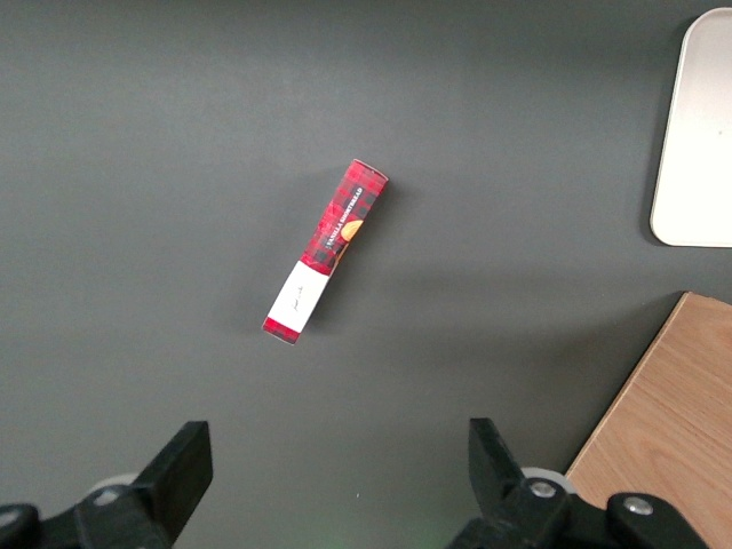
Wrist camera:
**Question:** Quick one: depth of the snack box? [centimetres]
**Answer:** 47 cm

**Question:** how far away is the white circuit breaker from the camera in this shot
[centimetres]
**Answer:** not found

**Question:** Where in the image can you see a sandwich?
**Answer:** no sandwich in view

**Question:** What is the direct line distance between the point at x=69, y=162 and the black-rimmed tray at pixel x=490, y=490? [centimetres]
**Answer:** not visible

